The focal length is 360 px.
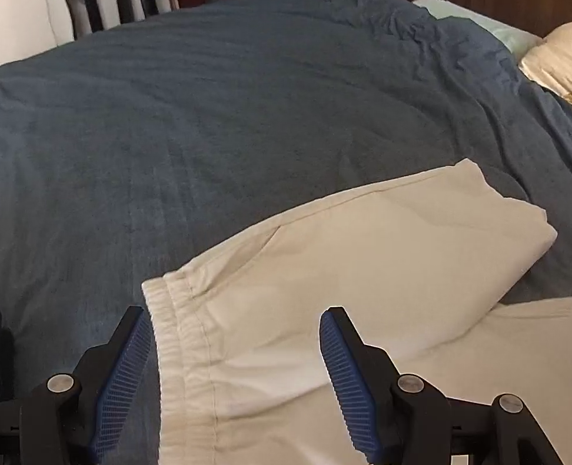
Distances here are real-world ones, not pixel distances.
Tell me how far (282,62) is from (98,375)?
2.353ft

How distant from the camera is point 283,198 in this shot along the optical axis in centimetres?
38.2

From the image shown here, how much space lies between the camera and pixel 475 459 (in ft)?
0.211

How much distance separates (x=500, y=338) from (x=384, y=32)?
2.799ft

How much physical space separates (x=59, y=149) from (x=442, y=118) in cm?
60.1

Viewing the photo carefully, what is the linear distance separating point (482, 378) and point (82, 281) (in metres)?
0.348

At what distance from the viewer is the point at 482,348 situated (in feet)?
0.754

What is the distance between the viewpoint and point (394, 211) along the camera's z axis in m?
0.351

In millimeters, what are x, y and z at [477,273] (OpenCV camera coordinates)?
(169, 36, 285)

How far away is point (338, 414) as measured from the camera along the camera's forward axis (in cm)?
20.1

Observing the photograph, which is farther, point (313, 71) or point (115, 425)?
point (313, 71)

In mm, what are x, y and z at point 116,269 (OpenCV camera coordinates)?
(-159, 36, 314)

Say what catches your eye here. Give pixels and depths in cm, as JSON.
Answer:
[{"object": "elastic waistband", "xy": [180, 388], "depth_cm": 22.4}, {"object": "blue bed cover", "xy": [180, 117], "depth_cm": 52.1}, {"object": "cream pants", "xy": [337, 259], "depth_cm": 31.0}]

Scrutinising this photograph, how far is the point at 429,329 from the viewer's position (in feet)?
0.811

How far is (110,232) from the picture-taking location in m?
0.348

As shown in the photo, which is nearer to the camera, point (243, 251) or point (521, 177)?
point (243, 251)

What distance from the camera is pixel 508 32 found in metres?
0.748

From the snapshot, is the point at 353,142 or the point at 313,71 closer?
the point at 353,142
